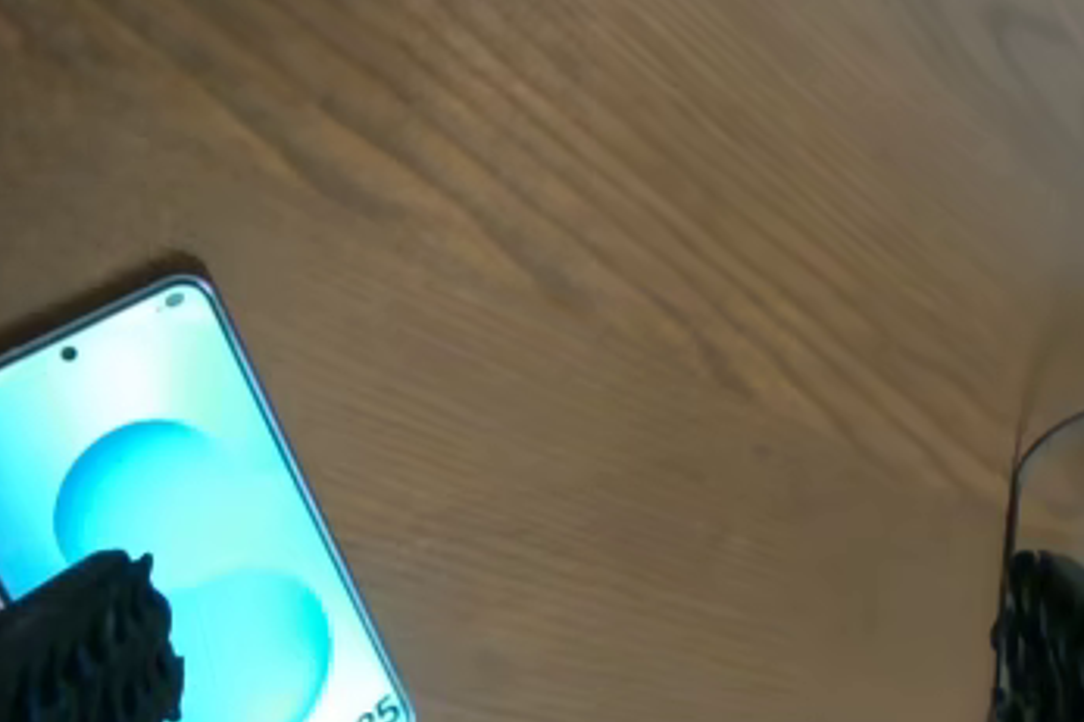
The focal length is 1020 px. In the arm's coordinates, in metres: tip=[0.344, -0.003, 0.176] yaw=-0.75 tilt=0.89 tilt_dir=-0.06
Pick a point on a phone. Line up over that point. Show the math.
Phone: pixel (110, 504)
Where the gripper would land: (47, 439)
Offset right in the picture ≈ 0.014 m
Offset up in the picture ≈ -0.015 m
Picture right, in the arm's axes = (cos(yaw), sin(yaw)) = (cos(-0.75), sin(-0.75)) = (0.732, -0.682)
Picture up, in the arm's axes = (-sin(yaw), cos(yaw)) = (0.682, 0.732)
Move = offset right · picture right + offset up · picture up = 0.014 · (0.732, -0.682) + (-0.015) · (0.682, 0.732) = (0.000, -0.021) m
New position = tip + move = (0.344, -0.003) + (0.000, -0.021) = (0.344, -0.024) m
Length of the move = √(0.000² + (-0.021)²) = 0.021 m
Lined up before the move (within 0.02 m)? 0.021 ≥ 0.02, so no
